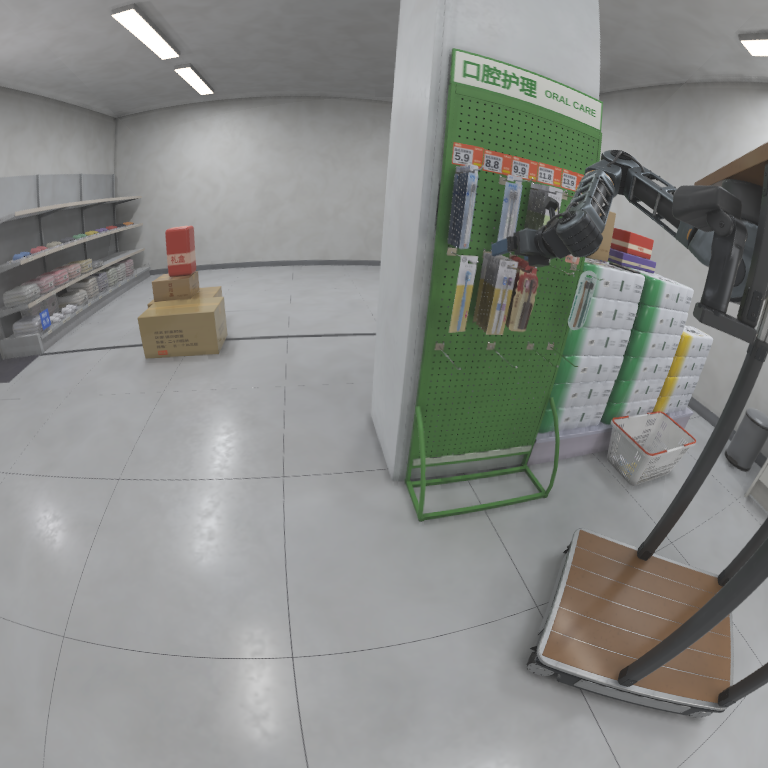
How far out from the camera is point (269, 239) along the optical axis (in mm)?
5274

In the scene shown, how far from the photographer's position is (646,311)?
1.393 meters

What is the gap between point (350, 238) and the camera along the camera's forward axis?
18.205 feet

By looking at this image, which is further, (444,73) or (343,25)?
(343,25)

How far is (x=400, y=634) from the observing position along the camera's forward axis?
0.923 m

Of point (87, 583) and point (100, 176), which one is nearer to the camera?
point (87, 583)

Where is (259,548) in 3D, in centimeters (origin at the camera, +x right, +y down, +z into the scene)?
(-44.4, 58.7, 116.1)

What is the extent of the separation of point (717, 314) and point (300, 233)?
5.773 meters

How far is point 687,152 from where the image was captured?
6.147 ft

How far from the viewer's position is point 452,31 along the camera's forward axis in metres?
0.728

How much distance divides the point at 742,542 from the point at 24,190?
6.437 m

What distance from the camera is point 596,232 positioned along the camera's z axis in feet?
1.727

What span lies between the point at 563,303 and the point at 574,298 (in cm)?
11.5

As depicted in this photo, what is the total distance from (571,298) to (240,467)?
1.552m

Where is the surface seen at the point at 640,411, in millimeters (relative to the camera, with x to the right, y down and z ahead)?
(1468, 157, 1729)

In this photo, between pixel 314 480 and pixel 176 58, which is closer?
pixel 314 480

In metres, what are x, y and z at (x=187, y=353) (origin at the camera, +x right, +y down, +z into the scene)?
(-1.468, -0.228, 2.453)

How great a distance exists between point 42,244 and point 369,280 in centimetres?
430.8

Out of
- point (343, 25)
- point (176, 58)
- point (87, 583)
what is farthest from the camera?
point (176, 58)

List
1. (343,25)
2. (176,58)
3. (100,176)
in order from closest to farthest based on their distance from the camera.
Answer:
(343,25)
(176,58)
(100,176)

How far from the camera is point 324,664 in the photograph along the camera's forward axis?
0.816 metres

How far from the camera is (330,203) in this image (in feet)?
17.067

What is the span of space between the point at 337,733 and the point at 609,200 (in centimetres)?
142.8
